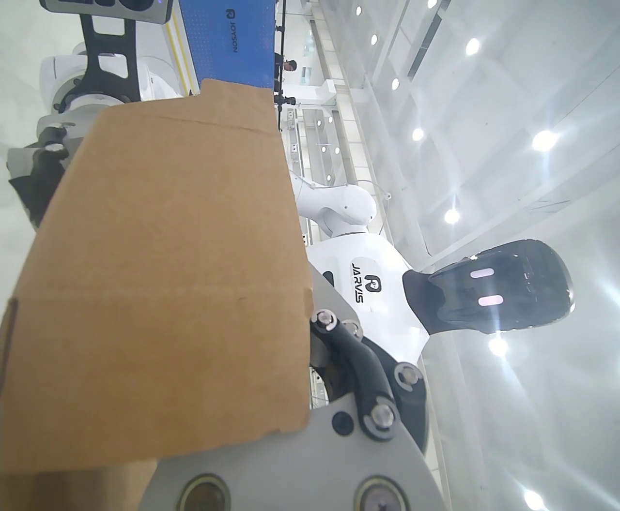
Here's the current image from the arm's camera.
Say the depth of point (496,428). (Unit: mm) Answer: I'd say 3461mm.
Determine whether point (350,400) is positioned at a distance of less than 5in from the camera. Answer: yes
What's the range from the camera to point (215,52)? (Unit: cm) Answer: Depth: 240.0cm.
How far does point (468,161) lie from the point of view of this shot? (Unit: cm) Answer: Maybe 400.0cm.
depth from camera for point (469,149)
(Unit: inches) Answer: Maybe 156.3in.
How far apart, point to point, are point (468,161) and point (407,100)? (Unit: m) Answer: 2.155m
